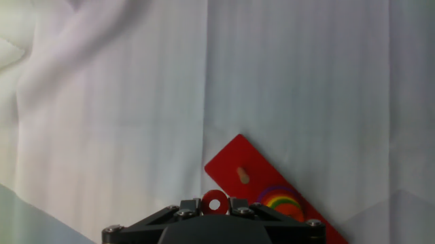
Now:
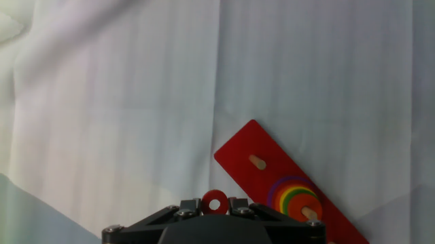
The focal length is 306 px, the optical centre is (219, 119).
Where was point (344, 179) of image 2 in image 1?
[326, 187]
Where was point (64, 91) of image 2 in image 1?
[64, 111]
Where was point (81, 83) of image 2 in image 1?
[79, 103]
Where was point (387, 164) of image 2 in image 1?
[366, 171]
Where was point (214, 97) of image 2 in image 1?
[203, 113]
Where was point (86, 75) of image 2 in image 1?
[84, 96]
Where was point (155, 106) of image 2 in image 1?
[149, 123]
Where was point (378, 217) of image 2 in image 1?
[359, 221]
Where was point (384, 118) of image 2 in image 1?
[362, 128]
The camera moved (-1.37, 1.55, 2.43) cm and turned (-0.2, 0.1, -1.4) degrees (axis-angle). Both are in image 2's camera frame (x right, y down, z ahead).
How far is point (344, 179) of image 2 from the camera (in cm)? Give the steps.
In image 1: (326, 187)
Lens distortion: small
Corrected for the turn = (326, 187) rotated by (0.2, -0.1, 1.4) degrees = (324, 188)
Shift in x = 324 - 344 = -20 px
Pixels from centre = 324 - 219 = 105 px
Depth = (focal length × move right - pixels from centre × move ahead) / shift = (306 × (-1.37) - 105 × 2.43) / (-20) = (-419.22 - 255.15) / (-20) = -674.37 / (-20) = 33.7 cm
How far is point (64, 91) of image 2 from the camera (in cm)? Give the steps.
In image 1: (64, 111)
Lens distortion: small
Corrected for the turn = (64, 111) rotated by (0.2, -0.1, 1.4) degrees = (64, 106)
Shift in y = 106 - 91 = 15 px
Pixels from centre = 106 - 119 = -13 px
Depth = (focal length × move down - pixels from centre × move ahead) / shift = (306 × 1.55 - (-13) × 2.43) / 15 = (474.3 - (-31.59)) / 15 = 505.89 / 15 = 33.7 cm
